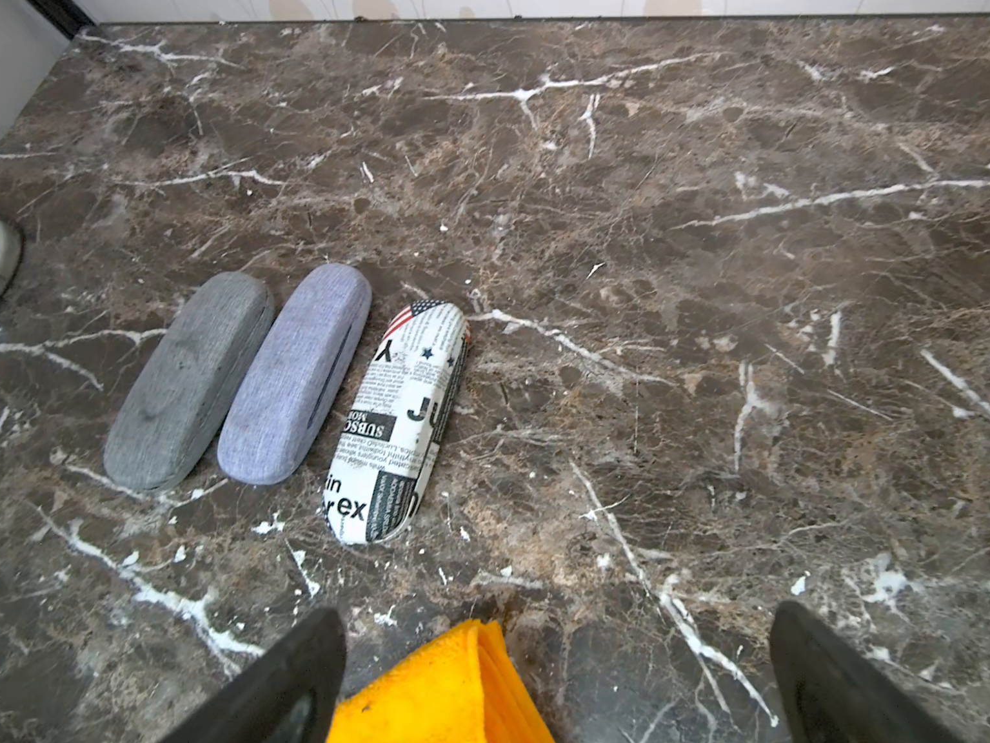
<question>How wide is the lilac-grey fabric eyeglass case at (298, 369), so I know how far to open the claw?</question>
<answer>6.1 centimetres</answer>
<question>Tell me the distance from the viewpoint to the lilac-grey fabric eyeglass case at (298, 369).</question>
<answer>29.8 centimetres</answer>
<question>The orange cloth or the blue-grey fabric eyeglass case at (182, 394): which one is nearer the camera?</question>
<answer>The orange cloth</answer>
